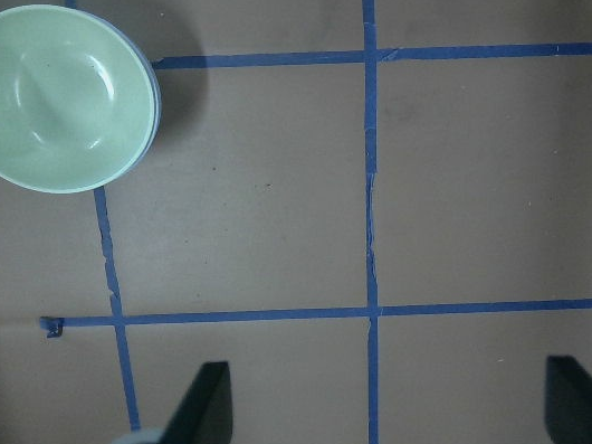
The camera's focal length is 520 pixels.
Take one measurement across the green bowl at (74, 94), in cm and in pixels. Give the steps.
True size ≈ 13.5 cm
Opposite edges: (73, 10), (73, 191)
Apparent size = 191 − 10 = 181 px
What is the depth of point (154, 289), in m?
0.495
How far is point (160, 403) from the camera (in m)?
0.529
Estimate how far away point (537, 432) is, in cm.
54.4
